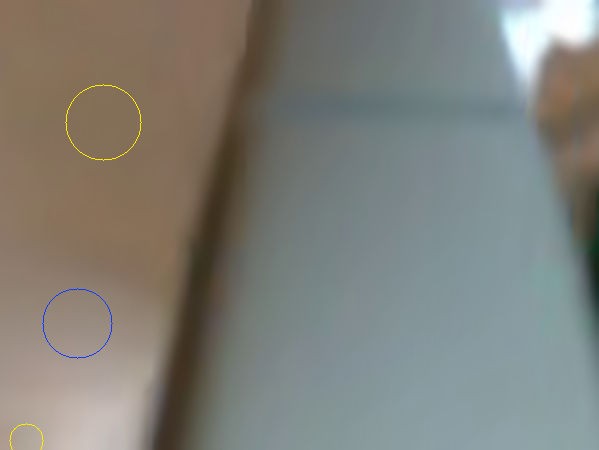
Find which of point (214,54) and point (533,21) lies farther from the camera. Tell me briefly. Point (533,21) is further away.
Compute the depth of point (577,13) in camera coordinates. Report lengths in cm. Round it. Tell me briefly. Its depth is about 56 centimetres.
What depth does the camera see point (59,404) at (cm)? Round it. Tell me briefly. Point (59,404) sits about 36 centimetres away.
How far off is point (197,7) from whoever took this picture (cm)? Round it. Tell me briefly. I'd estimate 36 centimetres.
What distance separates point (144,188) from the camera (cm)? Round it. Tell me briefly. It's roughly 36 centimetres from the lens.
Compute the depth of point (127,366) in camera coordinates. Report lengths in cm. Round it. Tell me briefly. About 39 centimetres.
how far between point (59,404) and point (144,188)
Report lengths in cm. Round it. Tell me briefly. I get 9 centimetres.
